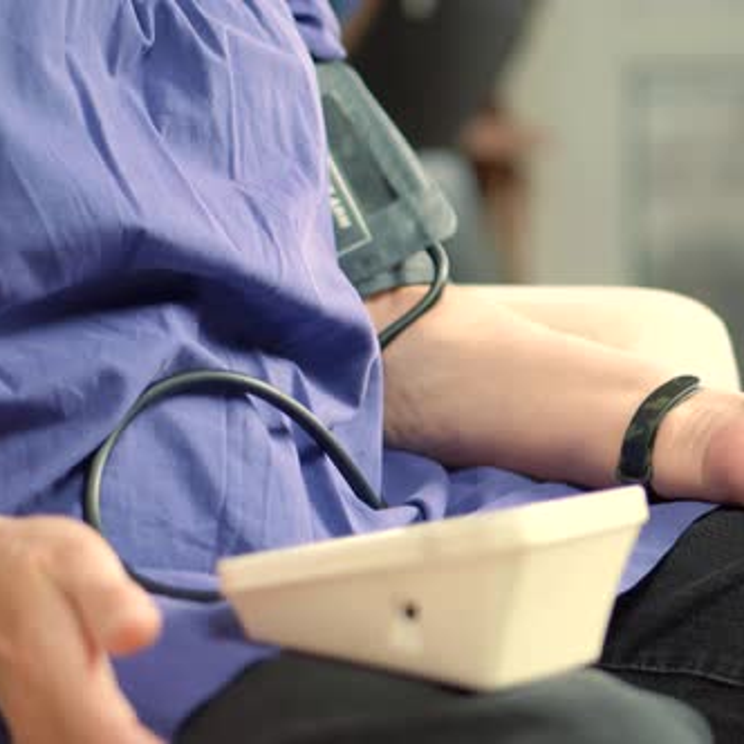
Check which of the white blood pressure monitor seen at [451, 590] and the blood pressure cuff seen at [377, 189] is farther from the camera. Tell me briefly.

The blood pressure cuff, by depth.

